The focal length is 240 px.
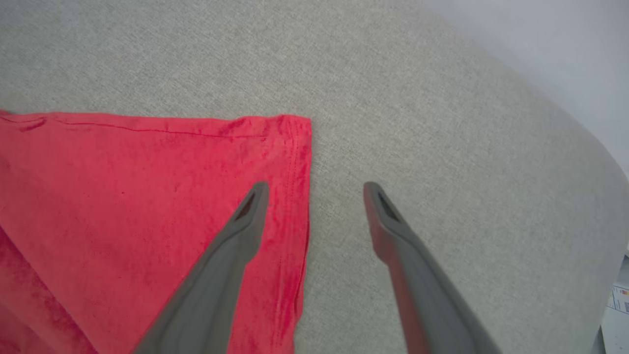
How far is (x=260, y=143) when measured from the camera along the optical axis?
18.9 cm

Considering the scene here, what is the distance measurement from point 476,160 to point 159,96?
279mm

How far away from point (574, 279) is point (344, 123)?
0.286 metres

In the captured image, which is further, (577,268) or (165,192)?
(577,268)

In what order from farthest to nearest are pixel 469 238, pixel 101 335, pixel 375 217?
pixel 469 238 → pixel 101 335 → pixel 375 217

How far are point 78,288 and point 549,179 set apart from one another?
0.426 m

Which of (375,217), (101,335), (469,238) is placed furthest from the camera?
(469,238)

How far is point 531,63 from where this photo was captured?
0.358 meters

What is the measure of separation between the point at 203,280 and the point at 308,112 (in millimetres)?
161

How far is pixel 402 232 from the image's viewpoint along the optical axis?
7.9 cm

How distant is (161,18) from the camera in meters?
0.194

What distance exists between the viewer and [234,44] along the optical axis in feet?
0.654

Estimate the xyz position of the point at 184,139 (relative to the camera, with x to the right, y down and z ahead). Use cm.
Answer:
(-9.8, -2.6, 18.3)

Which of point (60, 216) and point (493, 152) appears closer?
point (60, 216)

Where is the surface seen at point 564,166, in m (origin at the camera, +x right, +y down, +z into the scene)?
(0.267, -0.007, 0.241)

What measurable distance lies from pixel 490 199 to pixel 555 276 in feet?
0.356

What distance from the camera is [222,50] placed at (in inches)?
7.76

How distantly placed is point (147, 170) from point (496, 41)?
49.4 cm

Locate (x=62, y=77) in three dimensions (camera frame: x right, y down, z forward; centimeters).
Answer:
(-19.7, -7.5, 17.8)

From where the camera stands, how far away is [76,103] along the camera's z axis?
178mm

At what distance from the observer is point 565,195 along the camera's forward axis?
236 millimetres

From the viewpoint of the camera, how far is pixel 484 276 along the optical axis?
0.209m
